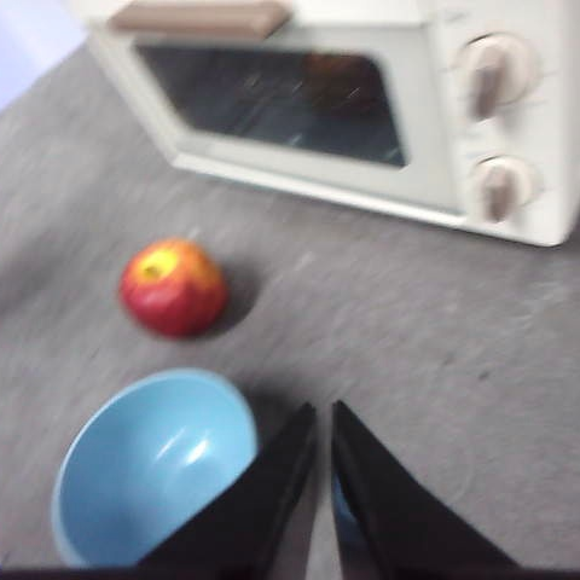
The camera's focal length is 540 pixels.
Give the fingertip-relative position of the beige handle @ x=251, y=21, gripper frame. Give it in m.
0.037 m left, then 0.099 m up, then 0.219 m forward

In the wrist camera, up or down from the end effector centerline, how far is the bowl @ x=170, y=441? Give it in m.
0.149 m down

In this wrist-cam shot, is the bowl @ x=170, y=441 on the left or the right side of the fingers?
left

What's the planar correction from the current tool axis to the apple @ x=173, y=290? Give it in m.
0.103 m left, then 0.067 m down

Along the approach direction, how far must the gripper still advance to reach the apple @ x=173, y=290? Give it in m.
0.249 m

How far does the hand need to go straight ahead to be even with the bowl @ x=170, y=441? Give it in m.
0.191 m

